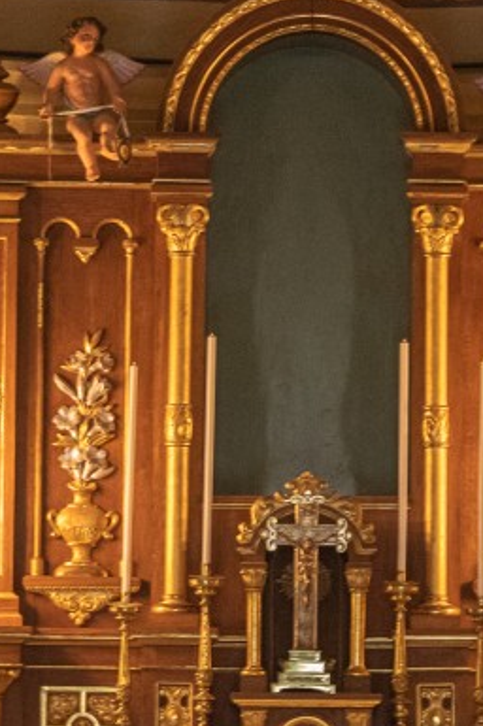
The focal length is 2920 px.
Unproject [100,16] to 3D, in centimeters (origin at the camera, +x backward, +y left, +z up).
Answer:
(-1508, 72, 178)

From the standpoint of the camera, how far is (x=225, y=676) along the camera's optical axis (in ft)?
43.6

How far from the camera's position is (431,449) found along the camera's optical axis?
13.5 metres

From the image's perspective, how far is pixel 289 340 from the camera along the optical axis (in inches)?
541

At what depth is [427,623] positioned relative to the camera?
43.4 ft

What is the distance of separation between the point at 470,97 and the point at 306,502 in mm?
2654

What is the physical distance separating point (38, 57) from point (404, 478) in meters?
3.25

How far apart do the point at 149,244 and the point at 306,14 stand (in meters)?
1.31

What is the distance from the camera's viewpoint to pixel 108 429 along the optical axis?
13.6 meters

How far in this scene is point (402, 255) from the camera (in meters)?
13.9

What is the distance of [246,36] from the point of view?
13802 mm

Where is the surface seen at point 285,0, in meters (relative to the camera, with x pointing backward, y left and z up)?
(-13.77, -0.21, 1.70)

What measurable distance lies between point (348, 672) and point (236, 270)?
211 centimetres

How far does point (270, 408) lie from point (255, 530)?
841 millimetres

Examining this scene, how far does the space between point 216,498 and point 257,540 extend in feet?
1.66

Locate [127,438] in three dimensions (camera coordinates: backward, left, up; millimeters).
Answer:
(-13254, 519, -343)

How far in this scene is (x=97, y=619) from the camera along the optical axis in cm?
1348

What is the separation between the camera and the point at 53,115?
13.7m
